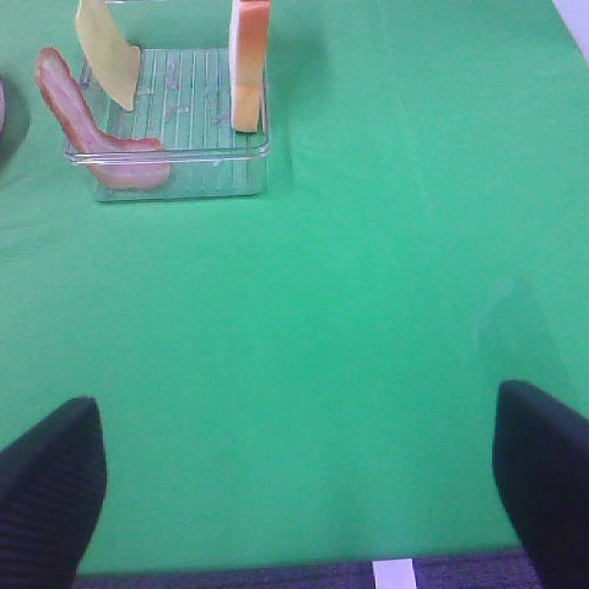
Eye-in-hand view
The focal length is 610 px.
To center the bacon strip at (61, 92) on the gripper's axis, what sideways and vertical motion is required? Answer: Left: 13.8 cm / up: 3.9 cm.
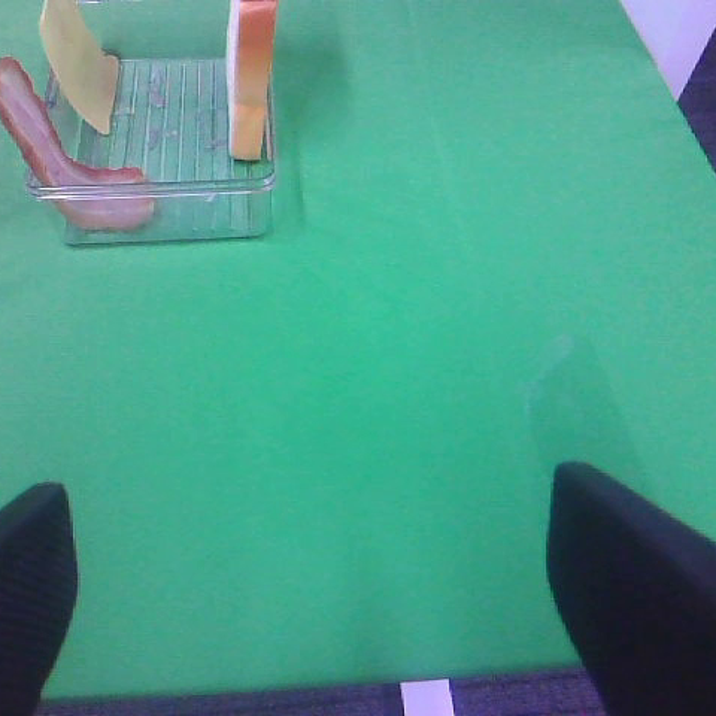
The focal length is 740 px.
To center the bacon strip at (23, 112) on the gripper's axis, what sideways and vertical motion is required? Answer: Left: 13.8 cm / up: 3.9 cm.
